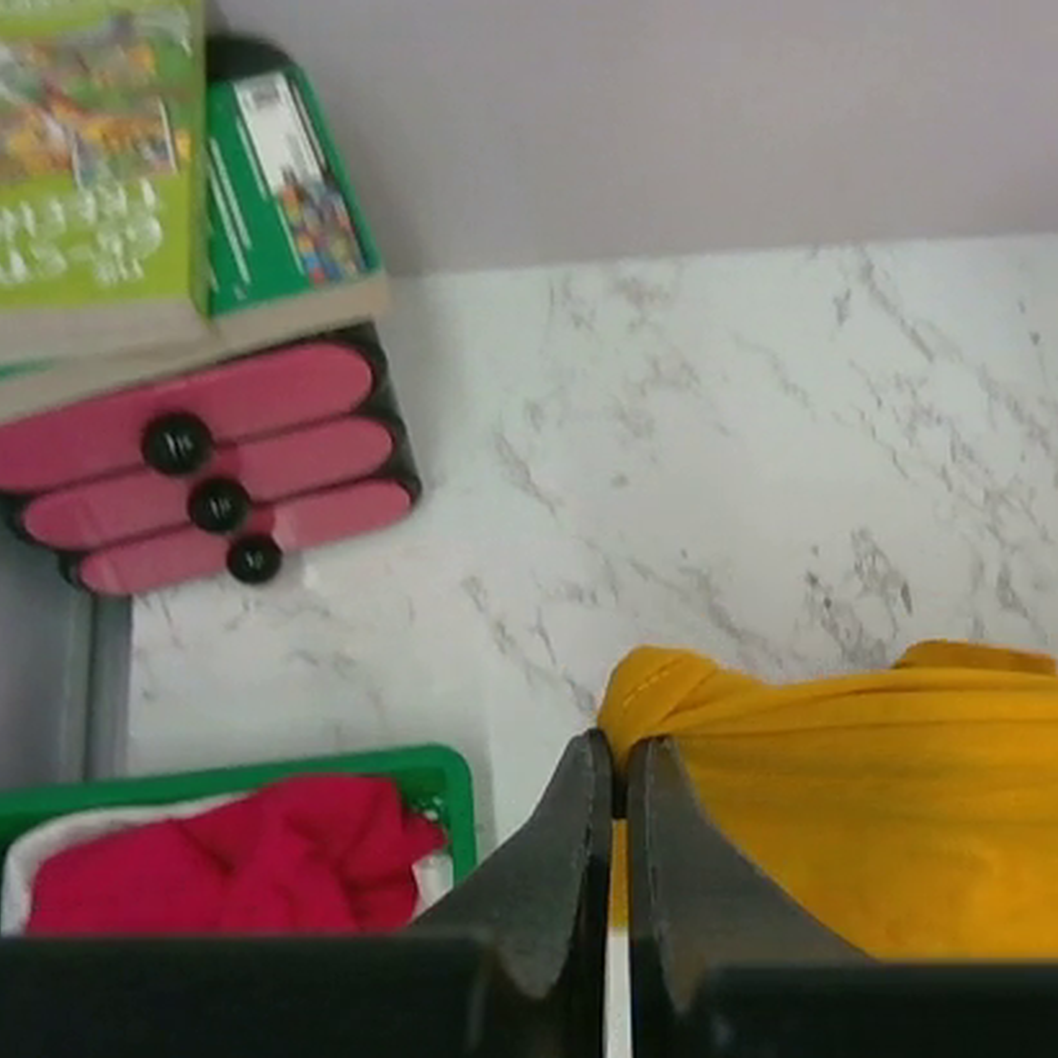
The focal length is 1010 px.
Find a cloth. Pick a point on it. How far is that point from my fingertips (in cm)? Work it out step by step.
Where the fingertips would meet: pixel (621, 749), depth: about 14.9 cm
Cloth: pixel (312, 855), depth: about 46.3 cm
Ahead = object depth - fingertip depth = 46.3 - 14.9 = 31.4 cm
Right of the fingertips: about -14.5 cm
Down from the fingertips: about 8.9 cm
Distance = sqrt(ahead^2 + right^2 + down^2) = sqrt(31.4^2 + (-14.5)^2 + 8.9^2) = 35.7 cm
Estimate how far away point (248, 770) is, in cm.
48.4
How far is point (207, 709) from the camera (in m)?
0.558
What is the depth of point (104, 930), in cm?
47.2
